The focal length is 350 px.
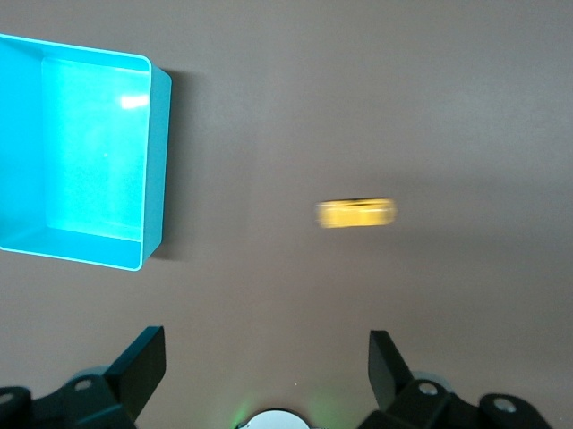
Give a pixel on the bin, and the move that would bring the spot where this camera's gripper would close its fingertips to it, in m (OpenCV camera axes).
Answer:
(84, 153), offset (-0.352, -0.178, 0.445)

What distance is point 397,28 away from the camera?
0.54 metres

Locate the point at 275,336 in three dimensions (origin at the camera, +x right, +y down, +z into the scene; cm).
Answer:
(-2.7, 23.2, 68.0)

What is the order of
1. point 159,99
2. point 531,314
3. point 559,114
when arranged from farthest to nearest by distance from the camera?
1. point 531,314
2. point 559,114
3. point 159,99

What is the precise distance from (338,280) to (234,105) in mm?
363

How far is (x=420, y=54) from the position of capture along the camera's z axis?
54.9cm

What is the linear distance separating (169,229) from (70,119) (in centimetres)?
25.3

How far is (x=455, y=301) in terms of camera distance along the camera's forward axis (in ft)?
2.12

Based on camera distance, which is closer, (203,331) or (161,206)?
(161,206)

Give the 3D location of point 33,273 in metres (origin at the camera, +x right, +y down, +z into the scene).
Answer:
(-0.498, 0.109, 0.670)

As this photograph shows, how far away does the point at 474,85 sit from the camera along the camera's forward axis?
0.56 metres

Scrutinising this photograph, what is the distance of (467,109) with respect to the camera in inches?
22.28

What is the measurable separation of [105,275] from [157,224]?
170mm

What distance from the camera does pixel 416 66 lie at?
0.55m

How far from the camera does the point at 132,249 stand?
61.3 cm

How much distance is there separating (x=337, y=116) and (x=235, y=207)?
23.6cm

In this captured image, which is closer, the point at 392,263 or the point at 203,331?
the point at 392,263

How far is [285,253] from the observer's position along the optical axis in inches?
25.11
